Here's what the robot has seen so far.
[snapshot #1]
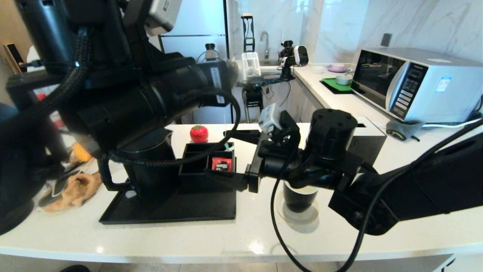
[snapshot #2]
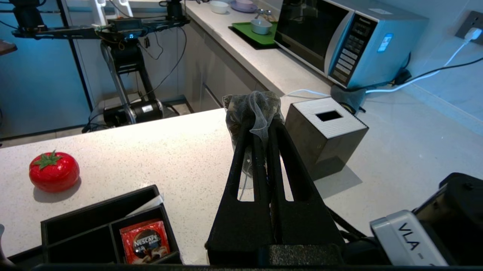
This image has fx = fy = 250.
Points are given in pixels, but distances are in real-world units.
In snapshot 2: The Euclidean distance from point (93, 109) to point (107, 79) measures 0.22 metres.
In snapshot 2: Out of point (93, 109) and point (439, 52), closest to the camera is point (439, 52).
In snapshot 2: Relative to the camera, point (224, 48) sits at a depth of 1.20 metres.
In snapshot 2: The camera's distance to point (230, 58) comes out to 1.18 metres.
